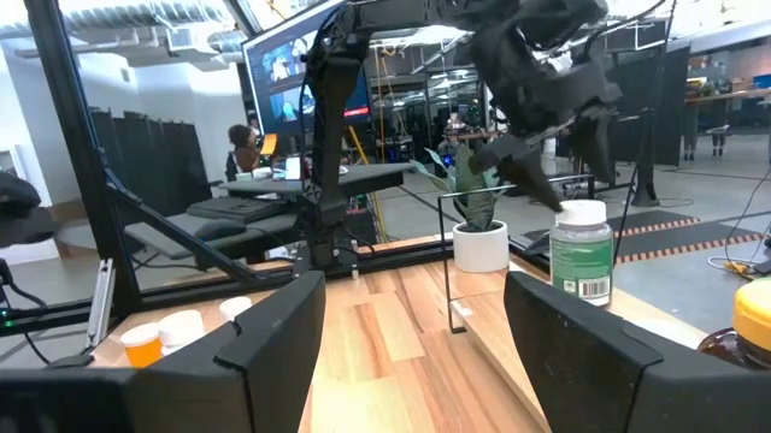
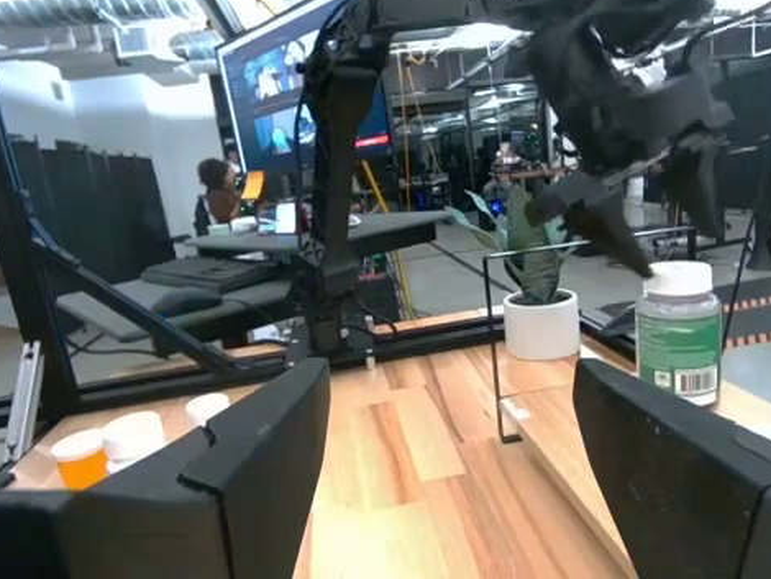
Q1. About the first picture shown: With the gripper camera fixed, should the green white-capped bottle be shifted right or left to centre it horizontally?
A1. left

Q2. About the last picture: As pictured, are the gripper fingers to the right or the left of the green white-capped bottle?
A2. left

